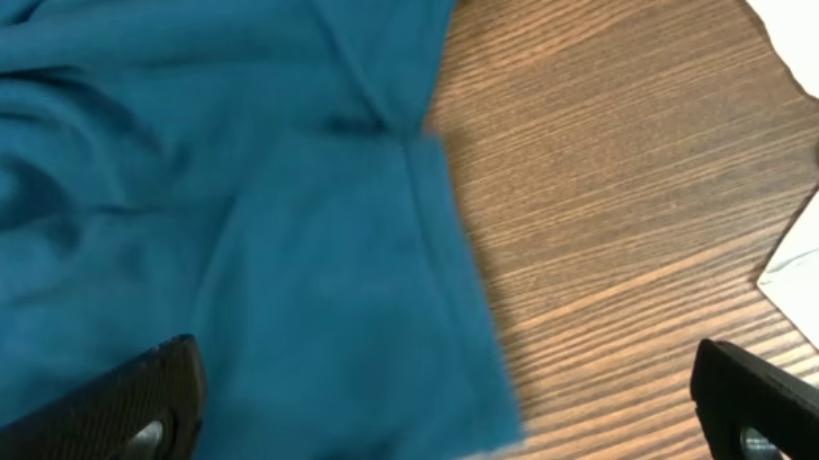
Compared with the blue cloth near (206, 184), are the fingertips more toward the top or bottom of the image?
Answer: Bottom
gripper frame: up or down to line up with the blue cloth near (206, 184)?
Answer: Down
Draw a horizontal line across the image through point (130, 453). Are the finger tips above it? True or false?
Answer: True
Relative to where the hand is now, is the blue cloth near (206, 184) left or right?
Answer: Left
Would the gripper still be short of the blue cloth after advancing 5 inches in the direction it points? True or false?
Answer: True
